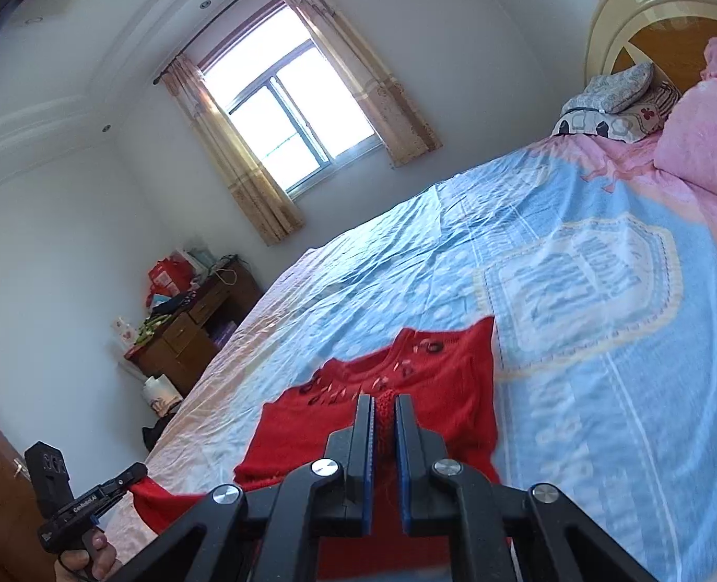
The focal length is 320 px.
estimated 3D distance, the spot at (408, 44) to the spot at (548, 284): 212.9 cm
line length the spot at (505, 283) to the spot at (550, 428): 26.7 cm
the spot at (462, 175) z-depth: 124.5 cm
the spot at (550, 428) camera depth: 22.8 cm
